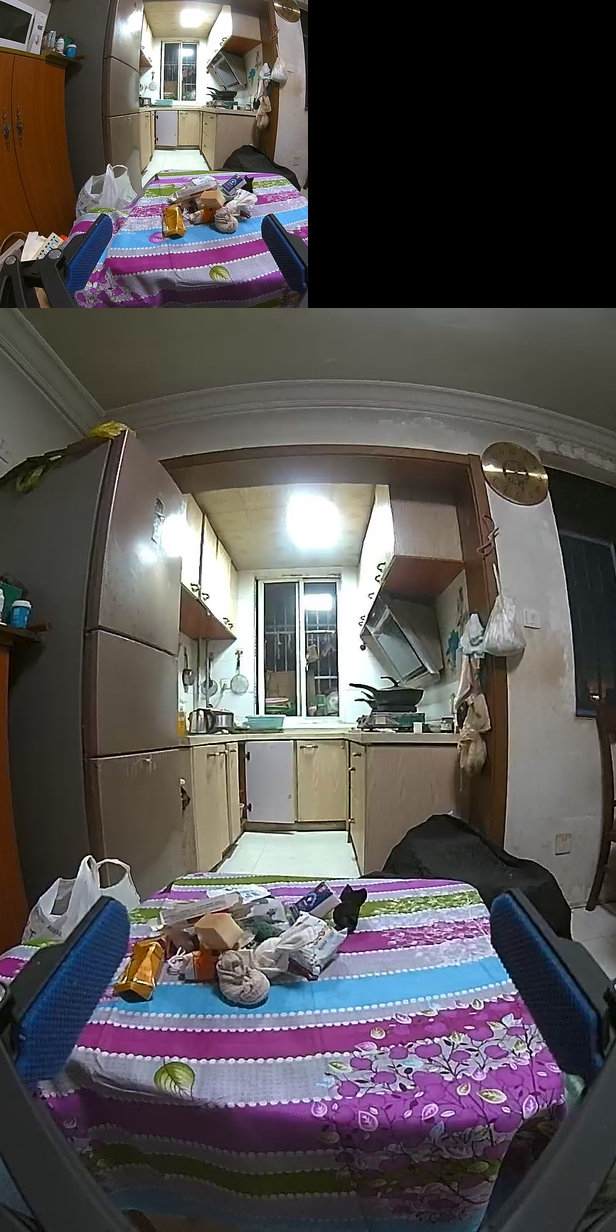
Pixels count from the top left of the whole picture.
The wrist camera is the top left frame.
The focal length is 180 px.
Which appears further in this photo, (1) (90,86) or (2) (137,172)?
(2) (137,172)

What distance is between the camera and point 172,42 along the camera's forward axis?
11.318ft

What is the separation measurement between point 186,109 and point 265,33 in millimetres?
2042

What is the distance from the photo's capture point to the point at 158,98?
3696 millimetres

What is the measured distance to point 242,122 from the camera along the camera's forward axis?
5.919 ft

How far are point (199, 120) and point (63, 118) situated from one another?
273.0 cm

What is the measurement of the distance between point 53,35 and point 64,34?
0.737 feet

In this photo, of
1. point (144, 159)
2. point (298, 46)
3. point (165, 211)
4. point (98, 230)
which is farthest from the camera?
point (144, 159)

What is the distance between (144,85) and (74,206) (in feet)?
10.29

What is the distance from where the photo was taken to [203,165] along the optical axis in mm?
2552

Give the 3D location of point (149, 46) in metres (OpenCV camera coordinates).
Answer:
(-0.168, -2.034, 3.063)

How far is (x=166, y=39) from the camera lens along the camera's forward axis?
3429 millimetres

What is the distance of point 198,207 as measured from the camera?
1.541 ft

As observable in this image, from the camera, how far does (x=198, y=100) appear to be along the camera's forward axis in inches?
144.54

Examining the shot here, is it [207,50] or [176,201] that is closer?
[176,201]

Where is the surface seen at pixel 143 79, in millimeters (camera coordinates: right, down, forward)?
(-257, -1532, 3618)

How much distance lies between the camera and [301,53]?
1252mm

